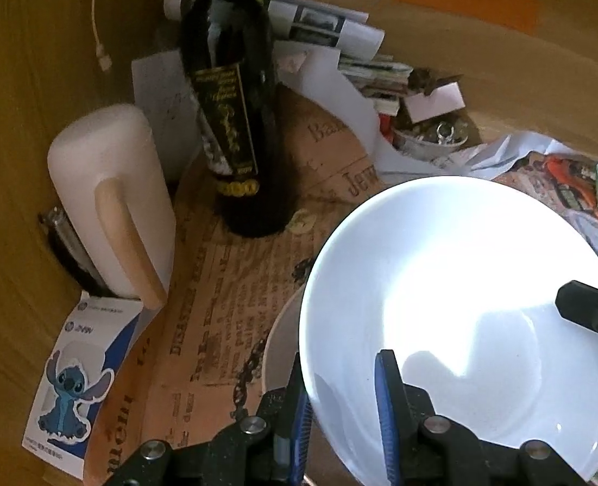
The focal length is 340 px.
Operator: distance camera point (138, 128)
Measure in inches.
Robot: Approximately 7.7 in
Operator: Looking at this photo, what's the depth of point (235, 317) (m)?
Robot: Approximately 0.240 m
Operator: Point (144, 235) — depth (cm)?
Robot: Approximately 20.1 cm
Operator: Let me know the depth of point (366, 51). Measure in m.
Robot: Approximately 0.282 m
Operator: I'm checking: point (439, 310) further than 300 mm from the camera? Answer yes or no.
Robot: No
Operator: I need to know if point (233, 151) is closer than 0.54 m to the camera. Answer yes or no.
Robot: Yes
